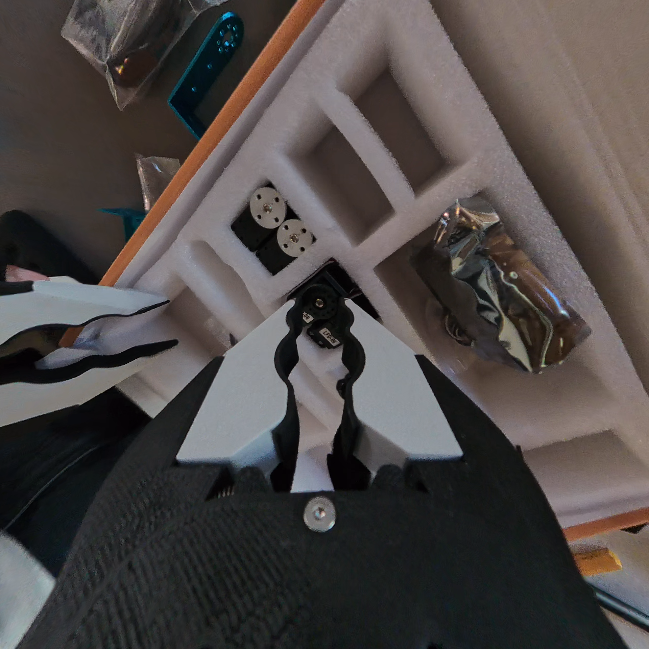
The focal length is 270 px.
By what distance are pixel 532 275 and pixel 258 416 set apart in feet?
0.422

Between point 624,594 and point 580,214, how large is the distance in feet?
1.624

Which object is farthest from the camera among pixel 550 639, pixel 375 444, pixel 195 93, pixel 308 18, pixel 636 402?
pixel 195 93

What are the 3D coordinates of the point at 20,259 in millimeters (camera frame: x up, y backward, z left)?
(59, -249, 278)

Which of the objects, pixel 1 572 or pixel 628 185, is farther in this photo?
pixel 1 572

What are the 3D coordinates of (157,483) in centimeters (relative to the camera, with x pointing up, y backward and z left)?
(-3.4, -5.9, 3.6)

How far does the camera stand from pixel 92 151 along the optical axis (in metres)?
0.218

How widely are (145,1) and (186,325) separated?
0.219 metres

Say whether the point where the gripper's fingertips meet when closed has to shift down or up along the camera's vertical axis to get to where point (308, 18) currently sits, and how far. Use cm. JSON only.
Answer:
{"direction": "up", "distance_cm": 10.4}

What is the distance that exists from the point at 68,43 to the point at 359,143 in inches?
9.09

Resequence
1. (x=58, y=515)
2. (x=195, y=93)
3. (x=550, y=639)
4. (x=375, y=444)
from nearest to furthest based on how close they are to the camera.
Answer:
(x=550, y=639)
(x=375, y=444)
(x=195, y=93)
(x=58, y=515)

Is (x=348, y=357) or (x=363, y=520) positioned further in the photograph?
(x=348, y=357)

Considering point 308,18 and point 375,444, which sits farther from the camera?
point 308,18

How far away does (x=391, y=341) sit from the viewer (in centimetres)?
10.1

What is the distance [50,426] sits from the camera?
282 millimetres

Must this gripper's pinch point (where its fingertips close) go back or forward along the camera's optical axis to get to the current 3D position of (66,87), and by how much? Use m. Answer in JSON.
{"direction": "forward", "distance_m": 0.048}

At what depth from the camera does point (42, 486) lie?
0.244m

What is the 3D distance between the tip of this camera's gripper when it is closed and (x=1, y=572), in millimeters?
313

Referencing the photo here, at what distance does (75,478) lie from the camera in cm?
26.3

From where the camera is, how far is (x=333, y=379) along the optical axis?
0.190 m

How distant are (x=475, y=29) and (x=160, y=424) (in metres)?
0.170

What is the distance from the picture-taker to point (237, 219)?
158mm

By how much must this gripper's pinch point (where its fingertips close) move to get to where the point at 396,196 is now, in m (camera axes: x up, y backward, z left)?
(0.050, 0.019, -0.037)

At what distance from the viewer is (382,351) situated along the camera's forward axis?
0.316ft

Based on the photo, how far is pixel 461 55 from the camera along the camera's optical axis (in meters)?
0.110

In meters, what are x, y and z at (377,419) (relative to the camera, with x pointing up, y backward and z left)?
(-0.025, -0.072, -0.014)

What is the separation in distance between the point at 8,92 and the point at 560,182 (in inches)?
14.75
